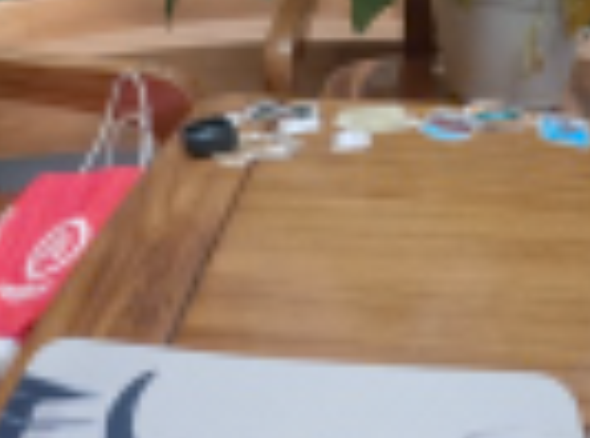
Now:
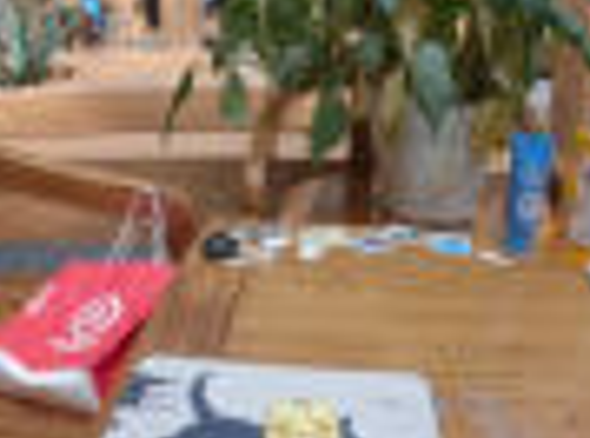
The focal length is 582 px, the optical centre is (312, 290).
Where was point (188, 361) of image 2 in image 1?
[120, 349]
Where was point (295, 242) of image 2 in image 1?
[327, 127]
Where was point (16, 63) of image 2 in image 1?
out of view
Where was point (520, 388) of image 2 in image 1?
out of view
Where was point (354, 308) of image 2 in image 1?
[426, 235]
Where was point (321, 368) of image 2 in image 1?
[366, 361]
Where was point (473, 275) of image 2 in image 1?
out of view
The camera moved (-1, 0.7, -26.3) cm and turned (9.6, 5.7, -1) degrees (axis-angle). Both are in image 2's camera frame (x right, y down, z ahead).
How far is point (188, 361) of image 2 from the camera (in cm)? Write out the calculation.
Same point in image 1: (120, 349)
Lens distortion: too large to triangulate
Depth ≈ 51.8 cm
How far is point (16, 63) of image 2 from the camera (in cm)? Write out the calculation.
Same point in image 1: out of view, so can't triangulate
Depth ≈ 273.0 cm
